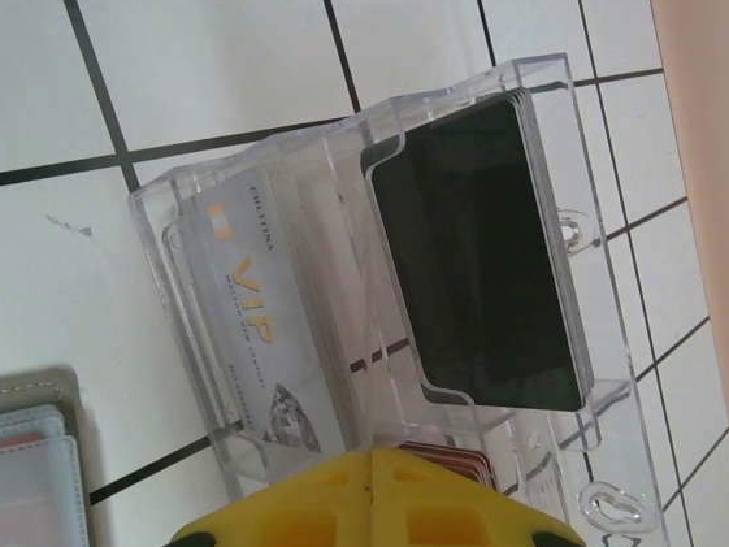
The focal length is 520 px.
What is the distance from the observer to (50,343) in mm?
151

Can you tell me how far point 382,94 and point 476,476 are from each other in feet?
0.542

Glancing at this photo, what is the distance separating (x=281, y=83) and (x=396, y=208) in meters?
0.083

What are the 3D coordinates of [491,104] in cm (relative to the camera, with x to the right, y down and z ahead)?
(3.2, -4.3, 13.1)

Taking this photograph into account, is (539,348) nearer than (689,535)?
Yes

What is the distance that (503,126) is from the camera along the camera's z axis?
0.428ft

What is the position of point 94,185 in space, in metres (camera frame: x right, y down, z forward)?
(-0.085, -0.028, 0.161)

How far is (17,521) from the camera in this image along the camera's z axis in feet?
0.440

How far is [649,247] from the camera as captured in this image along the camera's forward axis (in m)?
0.365

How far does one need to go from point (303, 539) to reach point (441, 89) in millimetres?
228

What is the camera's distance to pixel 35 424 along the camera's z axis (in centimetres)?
13.9

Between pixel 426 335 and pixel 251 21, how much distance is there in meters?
0.136

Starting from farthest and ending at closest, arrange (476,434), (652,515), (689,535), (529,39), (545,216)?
(689,535) → (652,515) → (529,39) → (476,434) → (545,216)

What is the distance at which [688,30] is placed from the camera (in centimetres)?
39.6

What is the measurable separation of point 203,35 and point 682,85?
14.90 inches

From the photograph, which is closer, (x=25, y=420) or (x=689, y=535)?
(x=25, y=420)

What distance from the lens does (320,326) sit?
5.56 inches

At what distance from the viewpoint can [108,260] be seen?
0.162 meters

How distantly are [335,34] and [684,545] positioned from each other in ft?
1.375

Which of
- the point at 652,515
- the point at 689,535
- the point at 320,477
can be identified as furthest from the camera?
the point at 689,535

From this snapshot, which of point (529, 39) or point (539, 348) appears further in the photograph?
point (529, 39)

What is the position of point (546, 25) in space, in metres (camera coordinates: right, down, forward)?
(0.108, -0.147, 0.309)

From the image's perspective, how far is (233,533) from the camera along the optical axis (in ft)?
0.205
